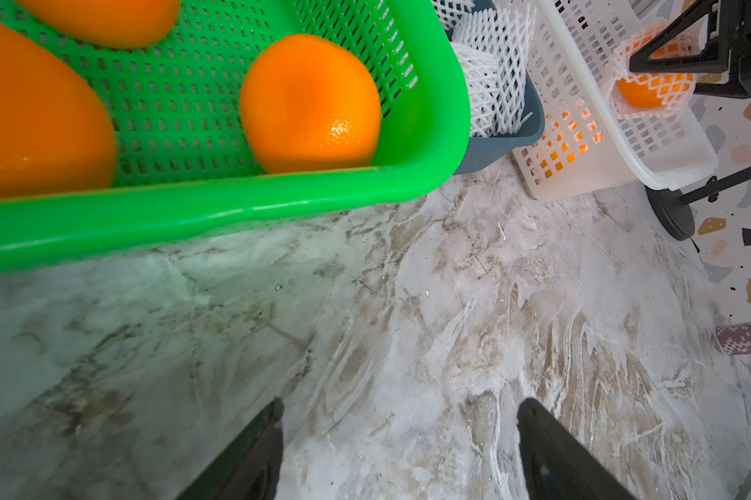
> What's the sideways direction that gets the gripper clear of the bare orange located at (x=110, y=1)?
right
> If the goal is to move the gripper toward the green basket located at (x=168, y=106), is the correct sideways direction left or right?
left
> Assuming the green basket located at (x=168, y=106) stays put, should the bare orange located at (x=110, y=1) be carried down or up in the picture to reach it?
down
